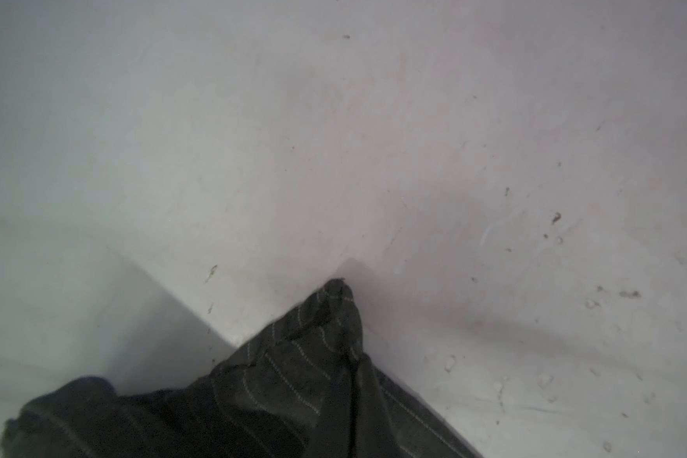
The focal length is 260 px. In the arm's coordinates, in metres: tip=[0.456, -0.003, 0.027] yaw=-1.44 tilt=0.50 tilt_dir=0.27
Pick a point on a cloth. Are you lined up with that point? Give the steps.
Cloth: pixel (297, 398)
Going straight down, the gripper lands at: (355, 366)
Offset right in the image ≈ -0.022 m
Offset up in the image ≈ -0.010 m
Image right, in the arm's axes = (cos(yaw), sin(yaw)) = (cos(-1.44), sin(-1.44)) = (0.130, -0.991)
Image up, in the arm's axes = (-sin(yaw), cos(yaw)) = (0.991, 0.130)
Move = offset right × image right + offset up × image up = -0.022 × (0.130, -0.991) + (-0.010) × (0.991, 0.130) = (-0.013, 0.021) m
Target = tip + move = (0.456, -0.003) + (-0.013, 0.021) = (0.443, 0.018) m
Distance to move = √((-0.013)² + 0.021²) = 0.025 m
Lined up (within 0.02 m)? 0.025 ≥ 0.02, so no
